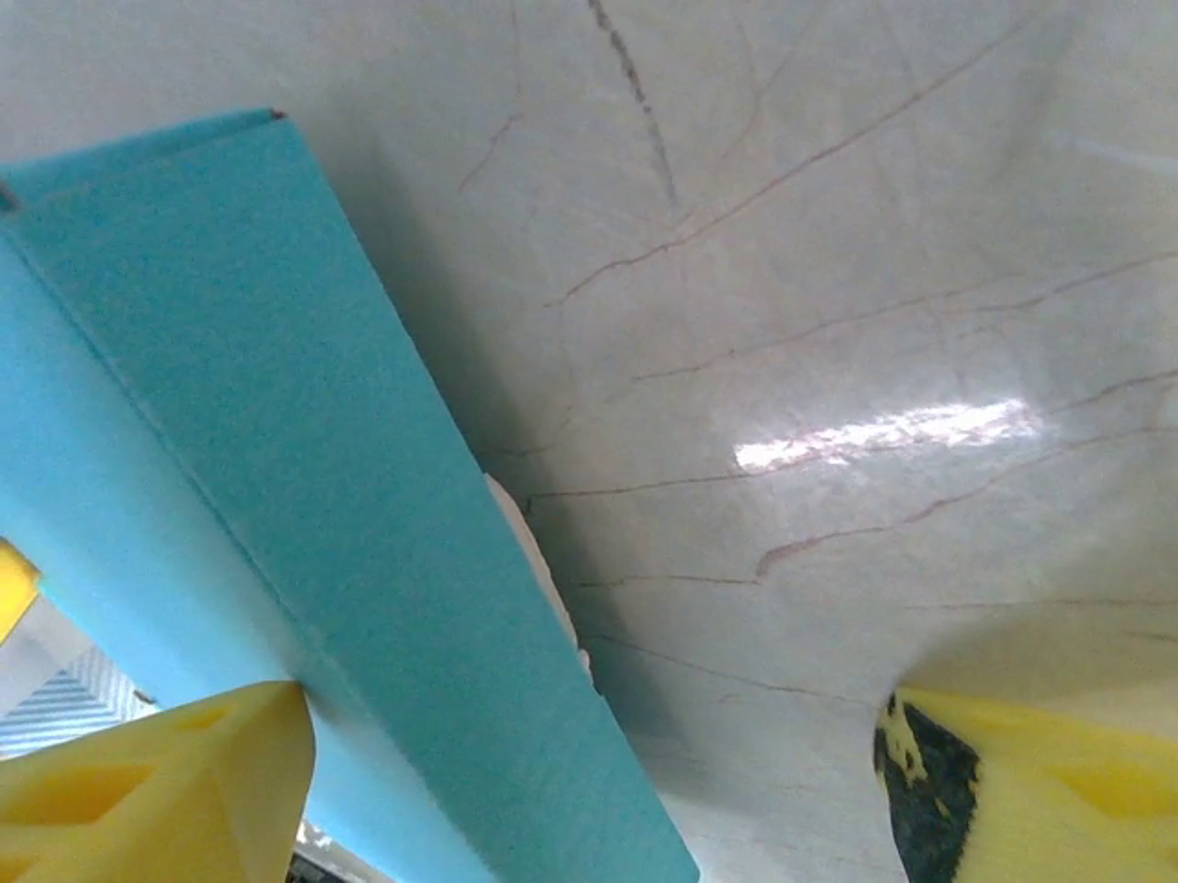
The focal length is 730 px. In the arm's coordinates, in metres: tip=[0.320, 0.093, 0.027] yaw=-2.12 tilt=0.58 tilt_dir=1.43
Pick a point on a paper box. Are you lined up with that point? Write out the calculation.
Paper box: pixel (278, 460)
Going straight down, the gripper lands at: (659, 612)
Offset right in the picture: about -0.028 m
Offset up in the picture: about 0.042 m
Picture right, in the arm's axes = (cos(yaw), sin(yaw)) = (cos(-2.12), sin(-2.12)) = (-0.522, -0.853)
Picture up, in the arm's axes = (-sin(yaw), cos(yaw)) = (0.853, -0.522)
Move = offset right * picture right + offset up * picture up = -0.028 * (-0.522, -0.853) + 0.042 * (0.853, -0.522) = (0.050, 0.002) m
Goal = tip + move = (0.320, 0.093) + (0.050, 0.002) = (0.370, 0.095) m
Length of the move = sqrt(0.050^2 + 0.002^2) = 0.050 m
Lined up (within 0.02 m)? 0.050 >= 0.02, so no
